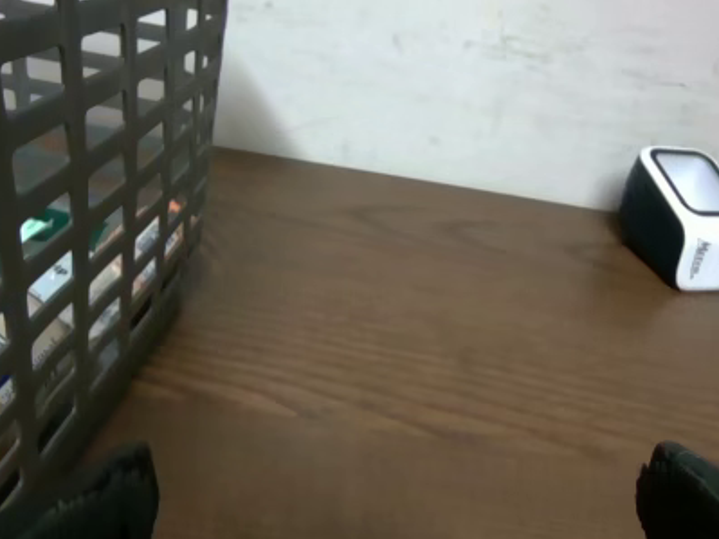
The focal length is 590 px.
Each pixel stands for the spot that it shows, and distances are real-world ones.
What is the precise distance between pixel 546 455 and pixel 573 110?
0.37 meters

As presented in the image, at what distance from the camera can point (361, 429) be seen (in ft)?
1.04

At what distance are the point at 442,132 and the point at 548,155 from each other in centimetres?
11.1

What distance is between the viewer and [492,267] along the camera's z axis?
1.576 ft

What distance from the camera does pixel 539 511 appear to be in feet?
0.93

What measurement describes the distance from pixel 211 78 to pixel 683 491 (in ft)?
0.99

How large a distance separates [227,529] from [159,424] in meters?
0.07

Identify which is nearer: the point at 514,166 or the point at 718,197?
the point at 718,197

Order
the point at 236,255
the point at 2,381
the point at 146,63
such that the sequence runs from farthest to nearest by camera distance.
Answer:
the point at 236,255 > the point at 146,63 > the point at 2,381

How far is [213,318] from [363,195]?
0.23 metres

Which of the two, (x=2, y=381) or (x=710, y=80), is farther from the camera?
(x=710, y=80)

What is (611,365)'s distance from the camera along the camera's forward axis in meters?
0.39

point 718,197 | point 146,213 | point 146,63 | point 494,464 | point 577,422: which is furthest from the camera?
point 718,197

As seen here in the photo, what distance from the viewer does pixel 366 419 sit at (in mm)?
323

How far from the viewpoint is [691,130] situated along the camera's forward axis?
0.55m

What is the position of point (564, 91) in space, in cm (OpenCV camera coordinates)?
(19.9, -17.2, 55.2)

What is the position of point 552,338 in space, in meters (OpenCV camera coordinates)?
(0.137, 0.048, 0.407)

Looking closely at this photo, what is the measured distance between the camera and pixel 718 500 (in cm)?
7.1

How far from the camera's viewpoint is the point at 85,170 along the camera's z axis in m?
0.20

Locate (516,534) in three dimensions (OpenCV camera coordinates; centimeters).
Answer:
(7.4, 12.5, 27.1)

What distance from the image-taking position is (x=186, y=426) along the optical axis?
0.30m

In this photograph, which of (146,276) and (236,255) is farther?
(236,255)

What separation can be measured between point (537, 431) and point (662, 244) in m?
0.26
